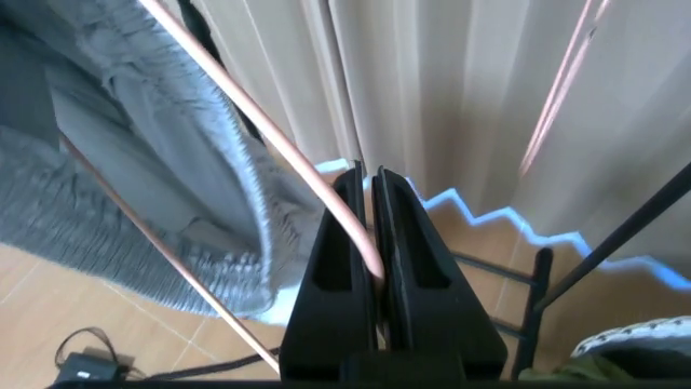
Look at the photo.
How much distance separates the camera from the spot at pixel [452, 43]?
0.663 metres from the camera.
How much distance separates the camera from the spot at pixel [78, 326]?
1.221 metres from the camera.
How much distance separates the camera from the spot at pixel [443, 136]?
0.912 metres from the camera.
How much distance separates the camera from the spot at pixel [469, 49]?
0.664 metres from the camera.
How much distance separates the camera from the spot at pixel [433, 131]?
0.911 metres from the camera.
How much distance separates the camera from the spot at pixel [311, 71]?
0.871 metres from the camera.
